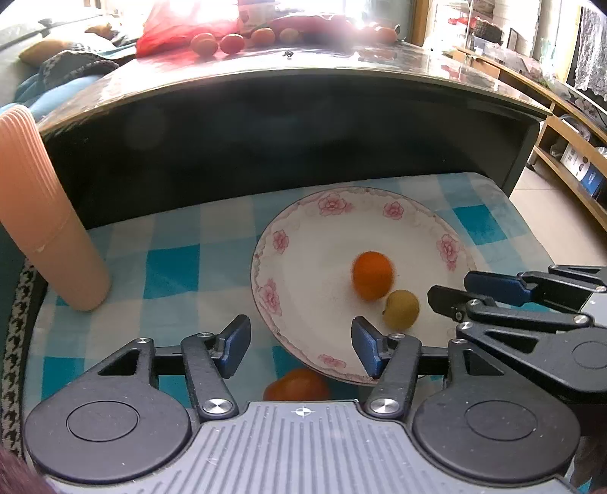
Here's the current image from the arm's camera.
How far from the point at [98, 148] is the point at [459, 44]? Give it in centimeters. Best guess: 199.4 cm.
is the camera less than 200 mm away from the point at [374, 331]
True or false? true
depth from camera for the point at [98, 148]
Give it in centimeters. 20.2 cm or so.
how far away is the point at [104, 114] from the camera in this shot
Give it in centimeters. Roughly 17.7 cm from the viewpoint.
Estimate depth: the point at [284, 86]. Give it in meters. It's 0.204 m away.
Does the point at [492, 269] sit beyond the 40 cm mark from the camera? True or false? false
